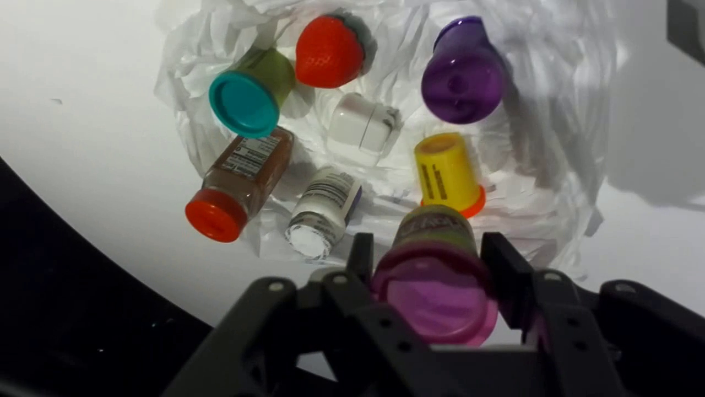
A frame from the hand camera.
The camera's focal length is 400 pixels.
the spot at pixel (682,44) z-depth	231 millimeters.
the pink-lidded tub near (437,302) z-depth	151 millimeters.
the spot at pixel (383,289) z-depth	155 millimeters.
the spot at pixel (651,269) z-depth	352 millimeters.
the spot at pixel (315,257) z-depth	331 millimeters.
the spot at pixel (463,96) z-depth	228 millimeters.
